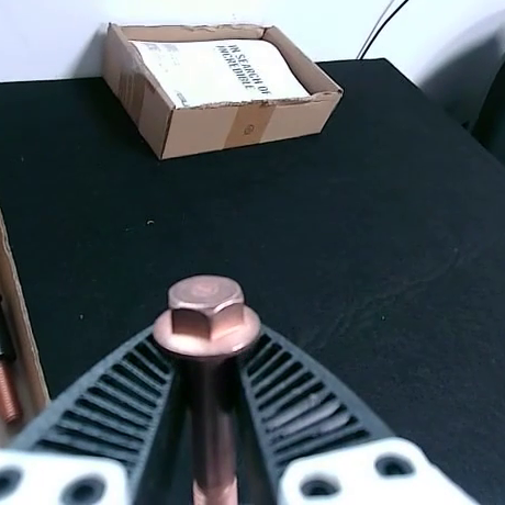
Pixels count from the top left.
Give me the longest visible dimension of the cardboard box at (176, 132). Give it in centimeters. I'd say 21.1 centimetres.
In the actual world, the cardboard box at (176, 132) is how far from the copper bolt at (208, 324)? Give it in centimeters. Best guess: 31.3 centimetres.
